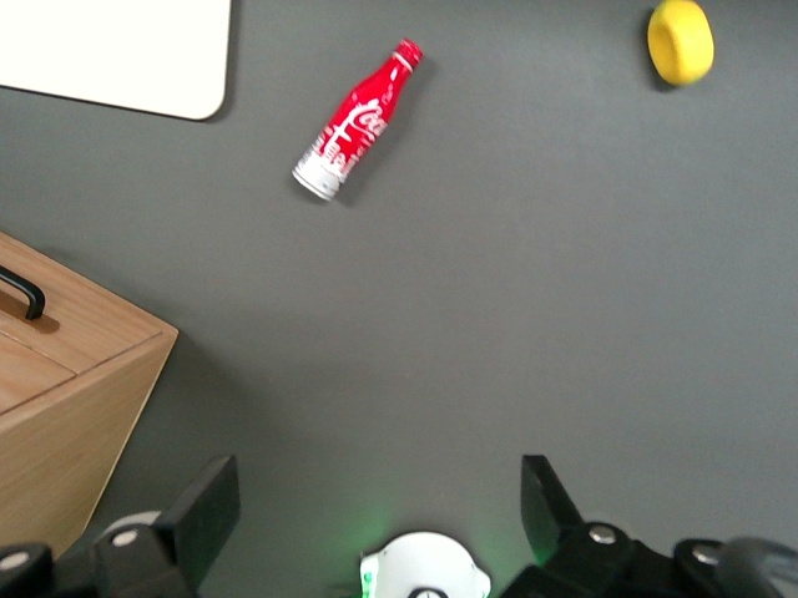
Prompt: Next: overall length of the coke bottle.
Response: around 7.4 inches

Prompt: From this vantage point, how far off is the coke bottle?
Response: around 19.8 inches

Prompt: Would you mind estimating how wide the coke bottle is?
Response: around 2.1 inches

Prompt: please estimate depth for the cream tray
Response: around 21.3 inches

